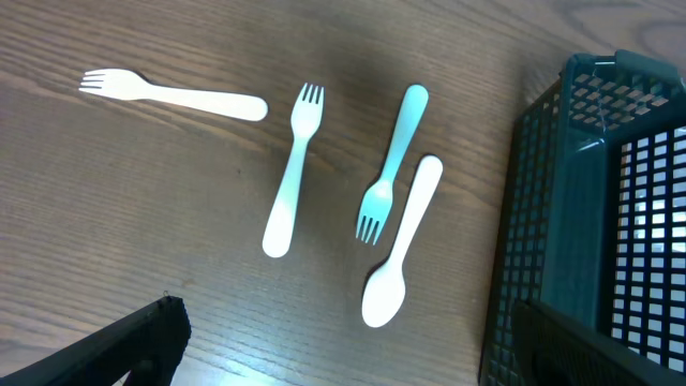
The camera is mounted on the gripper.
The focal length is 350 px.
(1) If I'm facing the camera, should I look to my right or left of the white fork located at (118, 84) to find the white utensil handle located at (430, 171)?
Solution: left
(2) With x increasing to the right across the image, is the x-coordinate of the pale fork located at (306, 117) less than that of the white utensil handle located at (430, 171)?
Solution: yes
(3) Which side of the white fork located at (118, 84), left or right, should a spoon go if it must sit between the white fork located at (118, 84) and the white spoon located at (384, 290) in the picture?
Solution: right
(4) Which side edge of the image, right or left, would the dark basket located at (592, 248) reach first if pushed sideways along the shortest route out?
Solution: right
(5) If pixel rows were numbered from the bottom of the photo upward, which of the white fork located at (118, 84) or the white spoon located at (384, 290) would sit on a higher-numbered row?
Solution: the white fork
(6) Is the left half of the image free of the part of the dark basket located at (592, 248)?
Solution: yes
